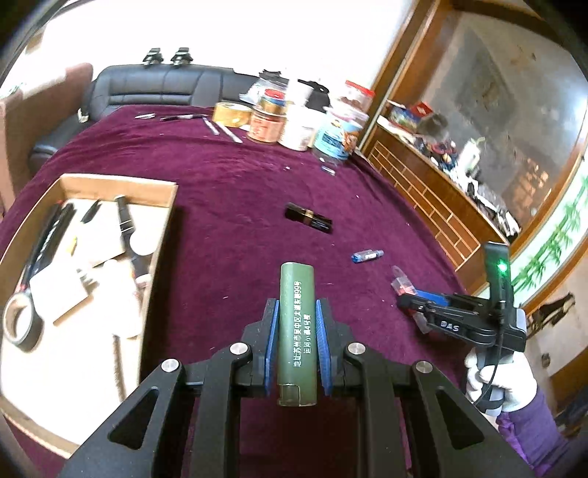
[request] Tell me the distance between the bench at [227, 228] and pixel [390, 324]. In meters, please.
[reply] 0.242 meters
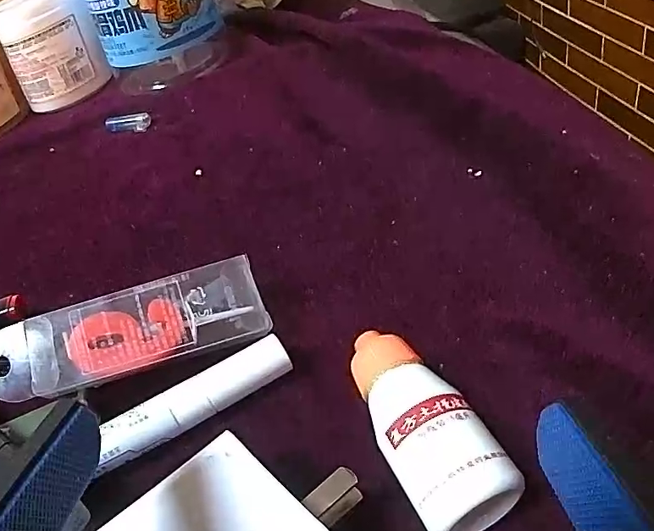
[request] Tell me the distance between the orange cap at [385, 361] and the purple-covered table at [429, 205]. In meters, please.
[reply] 0.094 meters
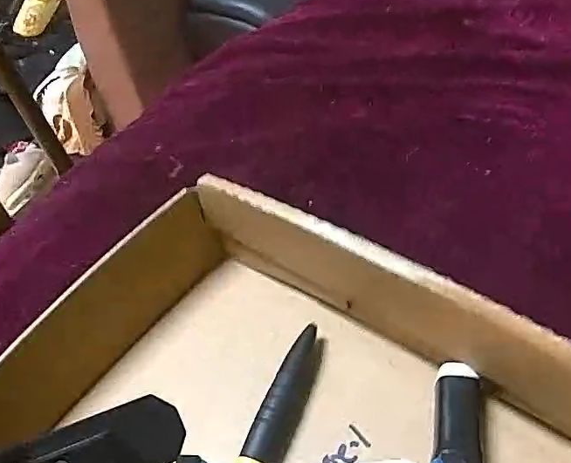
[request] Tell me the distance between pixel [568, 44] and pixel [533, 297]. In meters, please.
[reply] 0.211 meters
